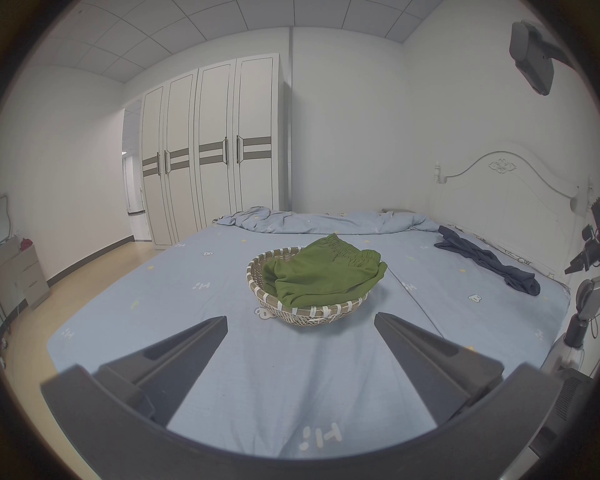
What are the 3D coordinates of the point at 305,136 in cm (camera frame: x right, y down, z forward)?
(6.1, -116.4, 162.9)

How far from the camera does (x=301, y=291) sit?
0.867 feet

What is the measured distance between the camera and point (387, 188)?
1794 mm

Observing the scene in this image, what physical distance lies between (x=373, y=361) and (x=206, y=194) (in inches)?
64.59

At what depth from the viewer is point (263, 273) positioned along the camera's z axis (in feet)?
1.040

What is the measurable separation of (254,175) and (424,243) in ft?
4.381

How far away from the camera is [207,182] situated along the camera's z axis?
4.331ft

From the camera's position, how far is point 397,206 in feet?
6.101

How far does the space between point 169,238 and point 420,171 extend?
300.9 centimetres

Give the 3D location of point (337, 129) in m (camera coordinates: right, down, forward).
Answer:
(0.429, -1.247, 1.590)

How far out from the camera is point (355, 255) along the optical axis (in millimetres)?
380

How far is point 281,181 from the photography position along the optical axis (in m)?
1.518

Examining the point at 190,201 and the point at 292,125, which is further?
the point at 292,125

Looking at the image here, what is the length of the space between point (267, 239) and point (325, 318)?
1.943ft

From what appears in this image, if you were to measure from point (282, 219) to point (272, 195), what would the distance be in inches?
18.79

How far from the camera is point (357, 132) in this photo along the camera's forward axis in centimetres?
159.5

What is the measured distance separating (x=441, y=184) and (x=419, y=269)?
4.271 feet

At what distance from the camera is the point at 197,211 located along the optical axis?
1412 millimetres

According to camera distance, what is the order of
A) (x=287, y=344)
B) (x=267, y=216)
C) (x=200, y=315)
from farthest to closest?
(x=267, y=216), (x=200, y=315), (x=287, y=344)

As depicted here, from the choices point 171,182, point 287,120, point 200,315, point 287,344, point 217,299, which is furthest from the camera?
point 287,120

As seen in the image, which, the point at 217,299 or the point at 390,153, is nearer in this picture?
the point at 217,299

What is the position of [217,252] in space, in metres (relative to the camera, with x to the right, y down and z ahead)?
(-0.356, 0.052, 0.649)

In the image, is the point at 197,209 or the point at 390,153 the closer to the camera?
the point at 197,209
